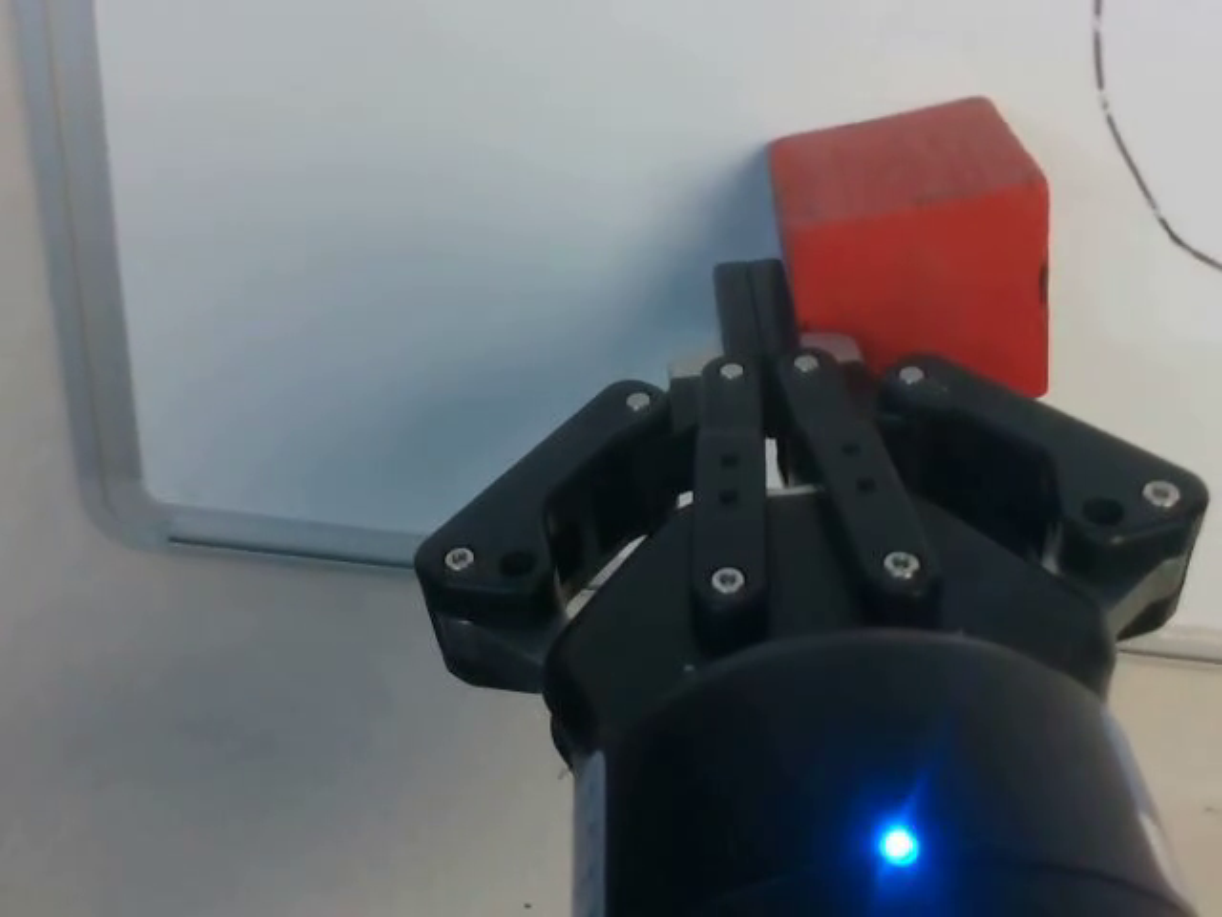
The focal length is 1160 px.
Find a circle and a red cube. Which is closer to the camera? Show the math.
Circle: pixel (1131, 151), depth ≈ 27.0 cm
Red cube: pixel (911, 224), depth ≈ 21.5 cm
Depths: 21.5 < 27.0
Answer: red cube
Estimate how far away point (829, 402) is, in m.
0.177
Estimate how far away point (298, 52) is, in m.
0.262
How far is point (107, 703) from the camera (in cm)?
39.0
